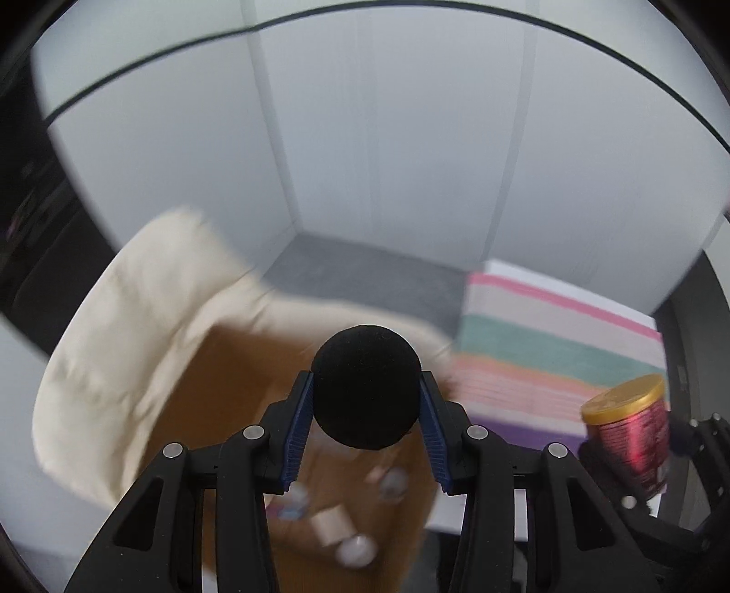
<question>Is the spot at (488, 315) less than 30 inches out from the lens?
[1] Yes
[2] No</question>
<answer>[1]</answer>
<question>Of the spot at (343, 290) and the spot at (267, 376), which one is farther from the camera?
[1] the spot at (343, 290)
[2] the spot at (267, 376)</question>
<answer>[1]</answer>
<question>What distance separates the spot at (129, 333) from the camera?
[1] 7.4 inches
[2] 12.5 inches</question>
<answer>[2]</answer>
